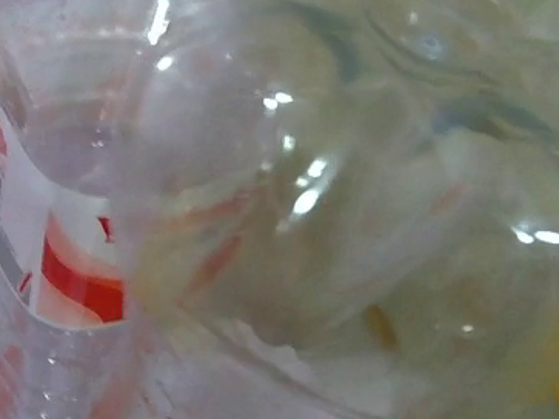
- How far must I translate sideways so my jaws align with the white-capped bottle at (57, 151) in m? Tell me briefly.
- Should be 0.038 m left.
- How deep is the white-capped bottle at (57, 151) relative to the fingertips, in the gripper's pointing direction in m? Tell me briefly.
- About 0.025 m along the axis.
